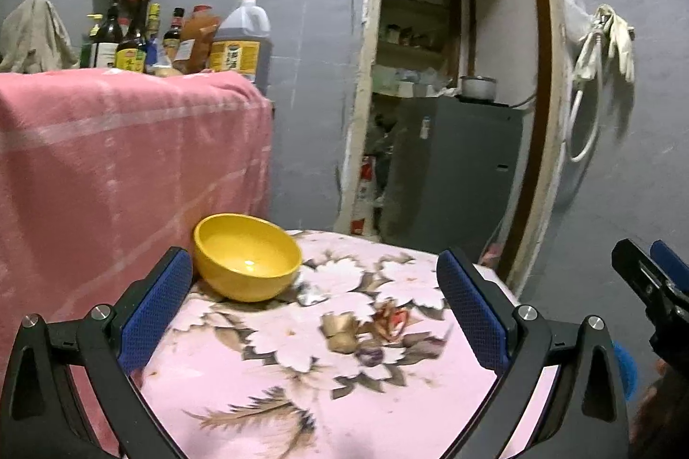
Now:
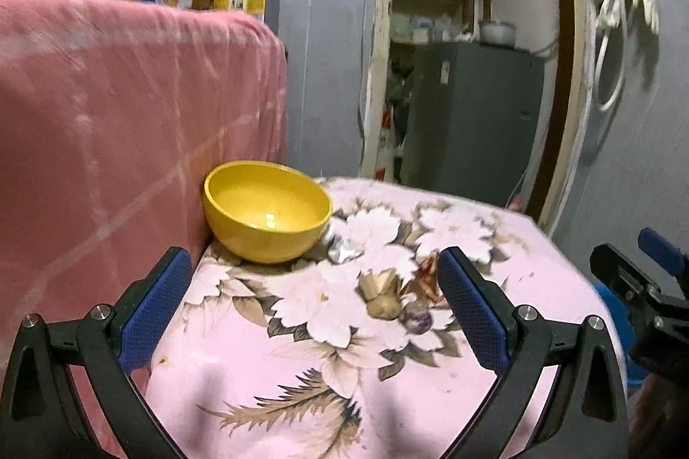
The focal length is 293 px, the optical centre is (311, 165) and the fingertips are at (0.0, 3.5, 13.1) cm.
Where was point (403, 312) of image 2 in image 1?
[358, 348]
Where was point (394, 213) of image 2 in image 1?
[358, 265]
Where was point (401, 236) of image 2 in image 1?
[363, 284]
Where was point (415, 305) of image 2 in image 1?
[369, 342]
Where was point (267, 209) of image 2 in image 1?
[247, 256]
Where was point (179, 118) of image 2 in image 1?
[179, 179]
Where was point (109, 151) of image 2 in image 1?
[127, 206]
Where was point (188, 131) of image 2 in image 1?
[185, 188]
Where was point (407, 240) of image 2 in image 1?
[368, 289]
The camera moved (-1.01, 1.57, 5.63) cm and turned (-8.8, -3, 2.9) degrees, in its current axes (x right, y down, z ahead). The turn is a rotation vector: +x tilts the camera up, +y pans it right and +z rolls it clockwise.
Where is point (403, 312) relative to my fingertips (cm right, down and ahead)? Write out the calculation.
Same point in image 1: (358, 348)
Lens distortion: too large to triangulate
Depth by eye ≈ 22.8 cm
Right of the camera ≈ 8.3 cm
Down from the camera ≈ 13.1 cm
Offset = (right, down, depth) − fingertips = (8.3, 13.1, 22.8) − (0.0, 3.5, 13.1) = (8.3, 9.6, 9.7) cm
Between the fingers? no
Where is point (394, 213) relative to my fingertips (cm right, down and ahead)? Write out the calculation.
Same point in image 1: (358, 265)
Lens distortion: small
Without the rotation = (358, 265) rotated by (8.8, 3, -2.9) degrees = (376, 215)
Disparity in x = 376 − 394 = -18 px
Pixels from centre = 376 − 311 = 65 px
Depth = (focal length × move right − pixels from centre × move ahead) ÷ disparity = (293 × (-1.01) − 65 × 5.63) ÷ (-18) = (-295.93 − 365.95) ÷ (-18) = -661.88 ÷ (-18) = 36.8 cm
Right of the camera ≈ 10.8 cm
Down from the camera ≈ 6.3 cm
Offset = (right, down, depth) − fingertips = (10.8, 6.3, 36.8) − (0.0, 3.5, 13.1) = (10.8, 2.8, 23.7) cm
Between the fingers? no
